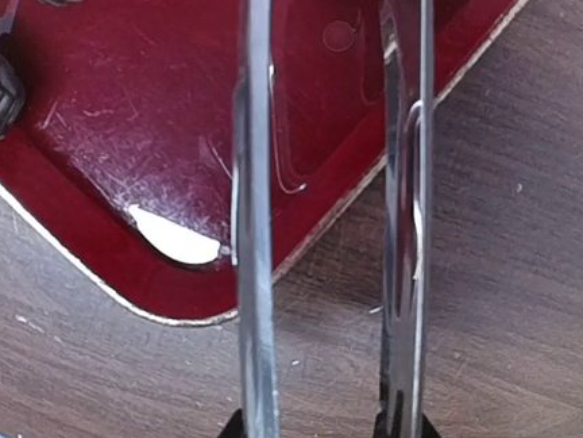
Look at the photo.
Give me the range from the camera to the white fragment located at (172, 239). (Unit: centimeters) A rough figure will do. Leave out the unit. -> 13
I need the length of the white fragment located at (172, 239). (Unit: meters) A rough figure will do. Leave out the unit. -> 0.03
